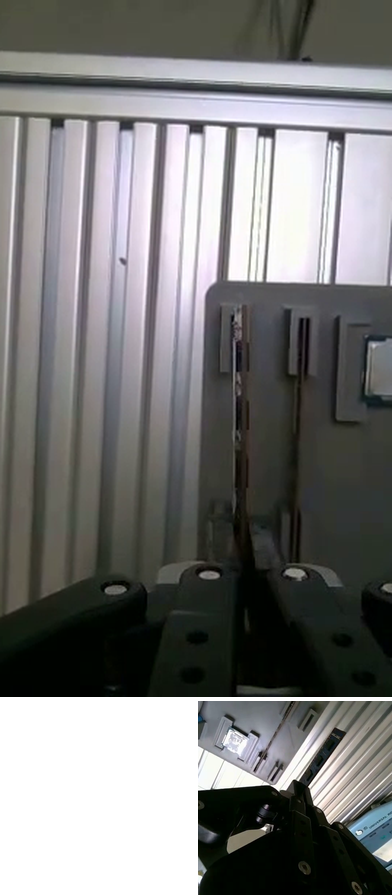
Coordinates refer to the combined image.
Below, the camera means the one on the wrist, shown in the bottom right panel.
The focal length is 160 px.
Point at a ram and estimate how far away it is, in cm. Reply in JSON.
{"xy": [323, 755], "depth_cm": 14.2}
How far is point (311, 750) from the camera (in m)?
0.30
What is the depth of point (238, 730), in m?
0.28
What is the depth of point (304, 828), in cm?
8.6
